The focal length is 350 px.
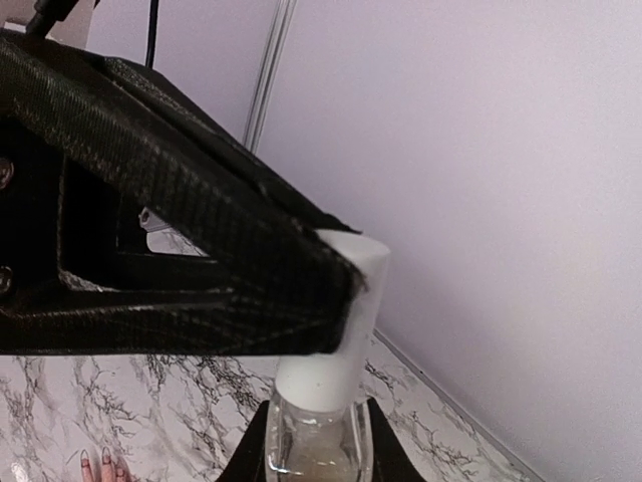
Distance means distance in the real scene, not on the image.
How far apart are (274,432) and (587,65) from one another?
0.56 meters

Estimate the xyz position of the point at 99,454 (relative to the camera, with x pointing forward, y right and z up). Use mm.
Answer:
(341, -286, -291)

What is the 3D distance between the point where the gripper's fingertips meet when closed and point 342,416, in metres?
0.03

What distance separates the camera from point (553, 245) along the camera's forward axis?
436 millimetres

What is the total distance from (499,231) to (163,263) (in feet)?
1.76

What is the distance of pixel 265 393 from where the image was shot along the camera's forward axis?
0.51 metres

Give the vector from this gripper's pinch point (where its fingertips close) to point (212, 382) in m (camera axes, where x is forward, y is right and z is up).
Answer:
(0.404, -0.158, -0.175)

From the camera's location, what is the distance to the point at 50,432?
332 millimetres

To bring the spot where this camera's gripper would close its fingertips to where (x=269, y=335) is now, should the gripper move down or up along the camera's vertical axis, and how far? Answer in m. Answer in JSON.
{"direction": "up", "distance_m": 0.036}

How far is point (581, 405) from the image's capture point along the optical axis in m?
0.42

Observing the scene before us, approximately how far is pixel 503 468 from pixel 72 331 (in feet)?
2.34

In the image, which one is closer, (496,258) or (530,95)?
(530,95)

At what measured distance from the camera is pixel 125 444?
14.51 inches

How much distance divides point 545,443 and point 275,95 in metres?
0.96

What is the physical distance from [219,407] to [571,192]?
0.61m

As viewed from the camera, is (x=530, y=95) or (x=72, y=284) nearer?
(x=72, y=284)

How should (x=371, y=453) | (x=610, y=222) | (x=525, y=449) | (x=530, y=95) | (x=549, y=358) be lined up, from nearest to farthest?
(x=371, y=453)
(x=610, y=222)
(x=530, y=95)
(x=549, y=358)
(x=525, y=449)

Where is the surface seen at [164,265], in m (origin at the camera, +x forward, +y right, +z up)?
(0.079, -0.036, -0.007)

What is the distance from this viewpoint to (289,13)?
0.69 m

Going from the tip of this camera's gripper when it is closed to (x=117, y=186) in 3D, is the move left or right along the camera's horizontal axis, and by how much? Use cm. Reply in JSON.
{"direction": "left", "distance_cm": 3.0}

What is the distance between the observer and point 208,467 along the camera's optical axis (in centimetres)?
38.5

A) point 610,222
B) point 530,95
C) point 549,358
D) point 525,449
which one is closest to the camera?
point 610,222

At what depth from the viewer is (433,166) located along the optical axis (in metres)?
0.56

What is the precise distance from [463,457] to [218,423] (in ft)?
1.40

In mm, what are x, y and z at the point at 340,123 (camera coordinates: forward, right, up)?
(675, 58, 233)

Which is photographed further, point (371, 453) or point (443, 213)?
point (443, 213)

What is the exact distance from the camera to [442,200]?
56.0 centimetres
